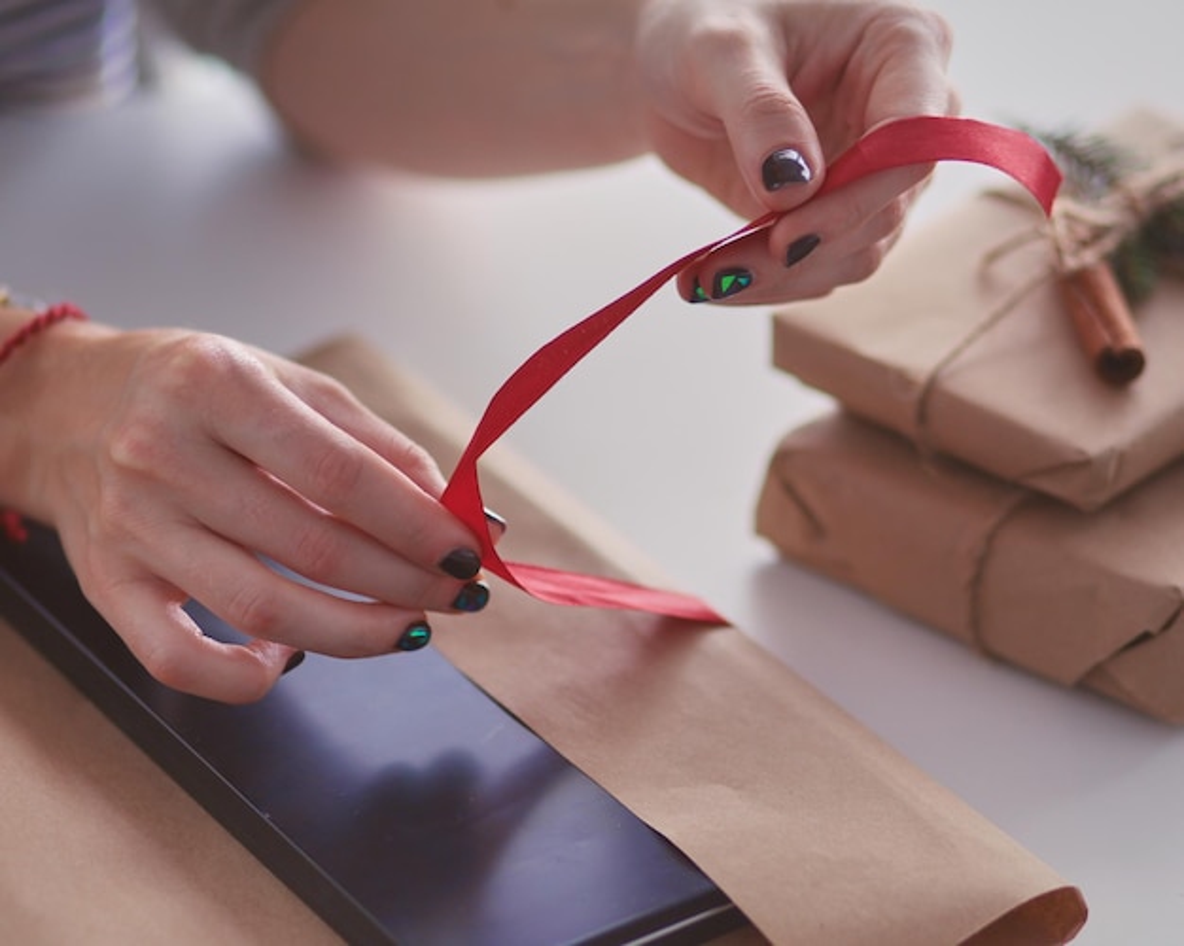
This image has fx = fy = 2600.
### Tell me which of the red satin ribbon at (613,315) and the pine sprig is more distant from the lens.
The pine sprig is the farther one.

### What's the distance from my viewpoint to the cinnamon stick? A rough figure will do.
Maybe 978 mm.

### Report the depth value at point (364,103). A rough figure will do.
Looks like 1238 mm.

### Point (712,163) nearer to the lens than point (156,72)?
yes

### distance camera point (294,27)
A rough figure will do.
Approximately 1224 mm.

